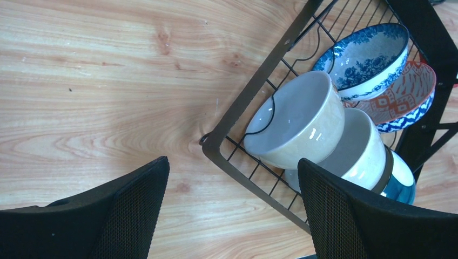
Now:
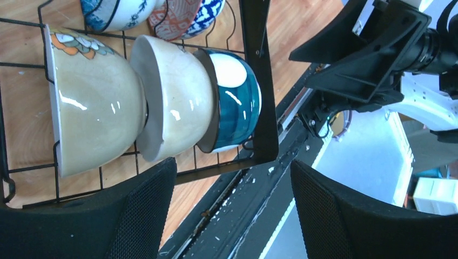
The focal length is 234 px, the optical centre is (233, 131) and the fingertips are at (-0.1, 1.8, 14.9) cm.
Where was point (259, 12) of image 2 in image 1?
[422, 147]
